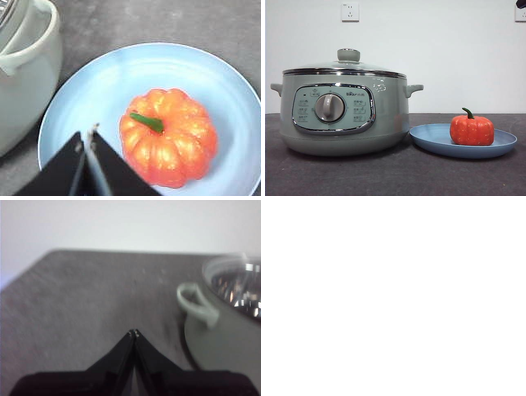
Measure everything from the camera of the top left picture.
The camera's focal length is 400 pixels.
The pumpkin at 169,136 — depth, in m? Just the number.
0.321
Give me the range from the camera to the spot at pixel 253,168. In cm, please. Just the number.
33.9
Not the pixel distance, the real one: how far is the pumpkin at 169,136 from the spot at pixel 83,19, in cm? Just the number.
23.2
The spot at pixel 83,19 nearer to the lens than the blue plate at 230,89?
no
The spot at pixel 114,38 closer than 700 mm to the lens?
yes
